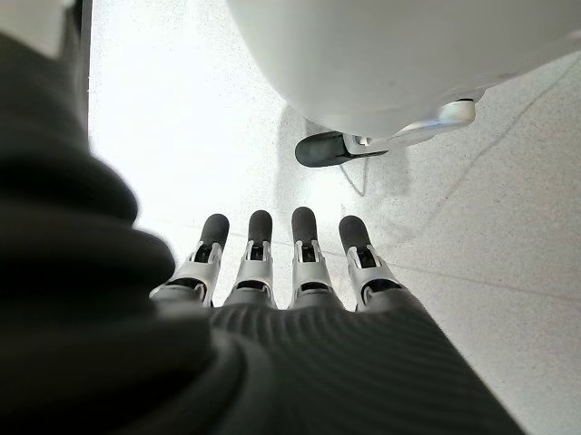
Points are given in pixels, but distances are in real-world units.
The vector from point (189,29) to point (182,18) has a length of 1.3 centimetres.
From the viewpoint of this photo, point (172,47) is 27.7 centimetres away.
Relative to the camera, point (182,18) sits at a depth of 27.1 centimetres.
